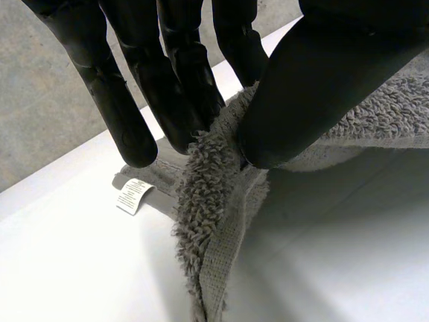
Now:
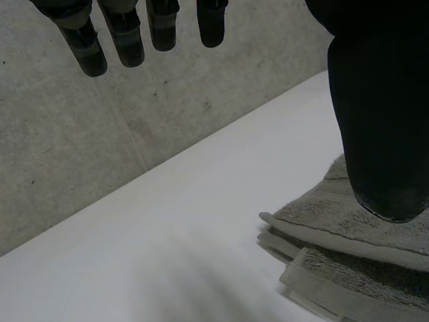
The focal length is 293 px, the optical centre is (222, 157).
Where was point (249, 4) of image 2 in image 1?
out of view
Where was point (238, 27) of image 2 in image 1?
out of view
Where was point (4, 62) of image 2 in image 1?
out of view
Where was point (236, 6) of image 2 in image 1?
out of view
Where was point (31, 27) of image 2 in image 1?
out of view
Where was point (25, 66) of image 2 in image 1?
out of view
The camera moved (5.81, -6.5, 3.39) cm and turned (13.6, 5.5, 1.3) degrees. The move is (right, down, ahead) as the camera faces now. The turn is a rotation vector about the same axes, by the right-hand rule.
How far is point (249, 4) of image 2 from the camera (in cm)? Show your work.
In image 1: out of view, so can't triangulate
Depth by eye ≈ 78.4 cm
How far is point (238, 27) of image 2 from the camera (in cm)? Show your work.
In image 1: out of view, so can't triangulate
Depth by eye ≈ 77.6 cm
